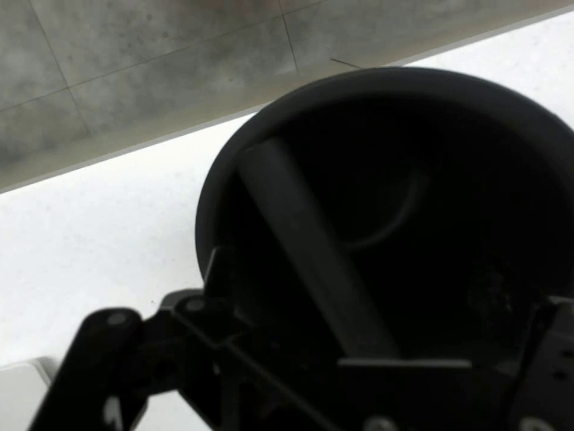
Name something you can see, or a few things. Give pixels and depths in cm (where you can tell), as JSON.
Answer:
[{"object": "black bin", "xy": [443, 179]}, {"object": "bar", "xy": [315, 248], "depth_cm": 20.4}]

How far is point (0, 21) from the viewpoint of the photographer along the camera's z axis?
1.10m

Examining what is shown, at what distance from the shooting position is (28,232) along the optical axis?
0.37 metres

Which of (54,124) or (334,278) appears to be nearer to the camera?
(334,278)

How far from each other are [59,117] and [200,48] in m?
0.44

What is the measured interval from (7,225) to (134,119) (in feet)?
2.93

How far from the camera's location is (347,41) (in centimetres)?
111.8

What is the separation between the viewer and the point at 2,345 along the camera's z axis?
16.01 inches

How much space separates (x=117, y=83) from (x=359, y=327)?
1.14m

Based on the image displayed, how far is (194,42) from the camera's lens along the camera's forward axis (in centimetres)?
112.2

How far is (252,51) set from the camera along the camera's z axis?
1.13 m

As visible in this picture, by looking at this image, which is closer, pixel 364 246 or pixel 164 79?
pixel 364 246

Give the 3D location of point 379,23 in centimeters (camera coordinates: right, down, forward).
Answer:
(23.0, -47.7, 110.3)

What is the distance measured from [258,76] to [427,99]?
104.7 centimetres

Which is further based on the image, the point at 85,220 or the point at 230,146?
the point at 85,220

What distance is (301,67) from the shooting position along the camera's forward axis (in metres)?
1.14

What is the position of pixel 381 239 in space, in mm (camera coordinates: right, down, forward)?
(74, 19, 349)

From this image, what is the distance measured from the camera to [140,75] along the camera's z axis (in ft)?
3.78
